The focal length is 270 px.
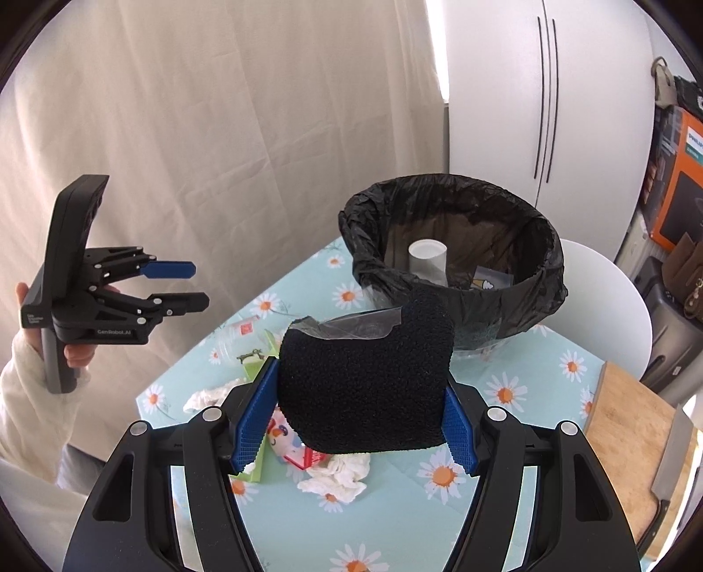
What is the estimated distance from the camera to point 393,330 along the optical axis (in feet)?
0.34

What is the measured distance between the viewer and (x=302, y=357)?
4.11 inches

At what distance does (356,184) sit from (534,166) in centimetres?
83.6

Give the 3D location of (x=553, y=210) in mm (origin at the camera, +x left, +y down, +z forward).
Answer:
(-955, -383, 967)

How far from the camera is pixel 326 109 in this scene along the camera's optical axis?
631 millimetres

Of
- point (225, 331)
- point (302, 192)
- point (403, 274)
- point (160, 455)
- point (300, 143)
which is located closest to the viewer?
point (160, 455)

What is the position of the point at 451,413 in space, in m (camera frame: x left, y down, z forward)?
(-0.035, 0.042, 0.082)

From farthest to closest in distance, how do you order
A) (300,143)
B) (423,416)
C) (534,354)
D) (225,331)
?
1. (300,143)
2. (225,331)
3. (534,354)
4. (423,416)

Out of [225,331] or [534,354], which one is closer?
[534,354]

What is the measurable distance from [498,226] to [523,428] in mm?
365

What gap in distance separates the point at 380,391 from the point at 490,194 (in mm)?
348

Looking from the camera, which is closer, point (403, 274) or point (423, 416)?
point (423, 416)

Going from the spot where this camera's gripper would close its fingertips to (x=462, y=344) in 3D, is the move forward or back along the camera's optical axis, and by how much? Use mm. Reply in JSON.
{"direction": "forward", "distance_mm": 121}

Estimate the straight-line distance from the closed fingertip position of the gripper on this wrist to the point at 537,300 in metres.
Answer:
0.20

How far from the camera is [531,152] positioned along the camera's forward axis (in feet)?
2.91

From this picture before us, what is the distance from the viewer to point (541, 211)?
102.3cm

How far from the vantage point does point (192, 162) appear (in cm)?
45.9

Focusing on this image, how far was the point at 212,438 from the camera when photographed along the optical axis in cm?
6.2

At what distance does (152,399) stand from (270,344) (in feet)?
0.87

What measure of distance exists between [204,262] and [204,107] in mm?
369

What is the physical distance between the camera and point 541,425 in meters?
0.26

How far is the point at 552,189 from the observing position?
2.991ft

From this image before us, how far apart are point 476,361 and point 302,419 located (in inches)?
12.59

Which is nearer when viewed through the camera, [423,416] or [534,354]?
[423,416]

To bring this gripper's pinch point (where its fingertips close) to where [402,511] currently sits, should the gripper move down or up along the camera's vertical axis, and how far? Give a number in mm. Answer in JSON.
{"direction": "down", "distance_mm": 211}

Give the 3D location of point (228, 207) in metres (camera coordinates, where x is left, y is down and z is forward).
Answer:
(0.292, -0.203, 0.578)

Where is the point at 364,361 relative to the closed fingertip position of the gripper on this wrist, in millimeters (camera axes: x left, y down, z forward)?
(-4, -11, -30)
